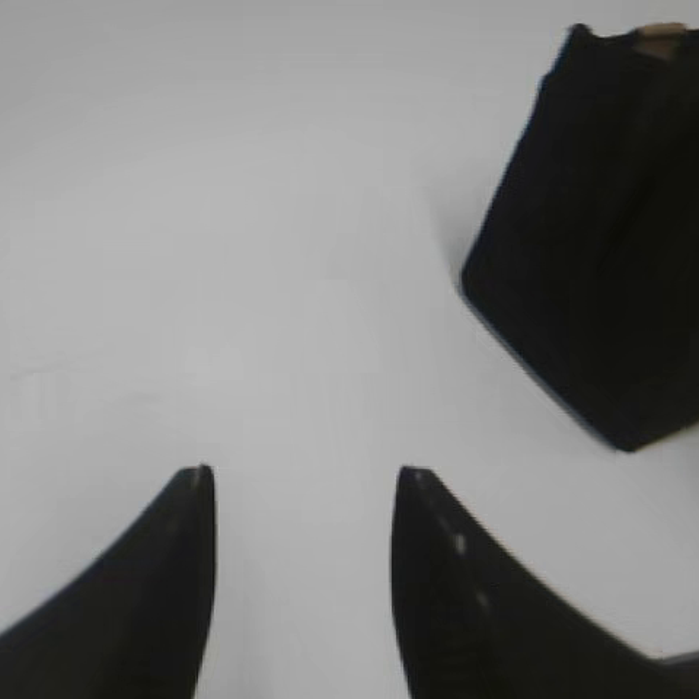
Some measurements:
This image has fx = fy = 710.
the bag at (640, 248) left or right of hand	right
the bag at (640, 248) forward offset from the jaw tips along the gripper's axis	0.247 metres
